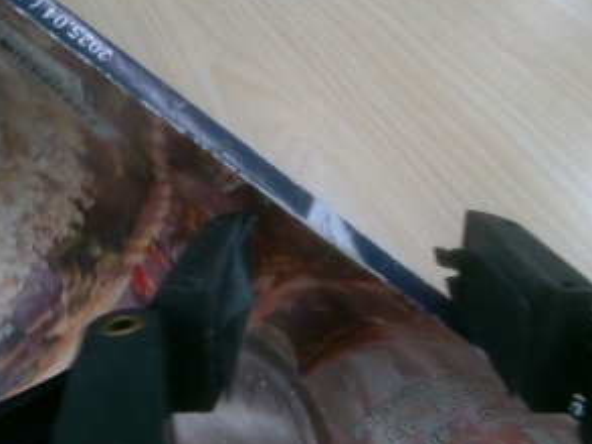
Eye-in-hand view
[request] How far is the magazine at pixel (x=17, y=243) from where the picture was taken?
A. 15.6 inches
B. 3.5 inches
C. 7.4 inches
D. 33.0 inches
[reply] C.
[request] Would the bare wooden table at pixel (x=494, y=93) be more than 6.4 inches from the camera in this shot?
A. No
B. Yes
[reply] B.
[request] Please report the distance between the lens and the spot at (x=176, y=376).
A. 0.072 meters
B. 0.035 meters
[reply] A.
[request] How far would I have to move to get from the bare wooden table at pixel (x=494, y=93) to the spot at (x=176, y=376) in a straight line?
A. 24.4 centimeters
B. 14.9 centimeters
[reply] A.
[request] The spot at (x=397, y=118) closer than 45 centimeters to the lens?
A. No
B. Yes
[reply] B.
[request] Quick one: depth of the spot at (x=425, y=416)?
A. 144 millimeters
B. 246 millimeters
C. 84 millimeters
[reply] A.
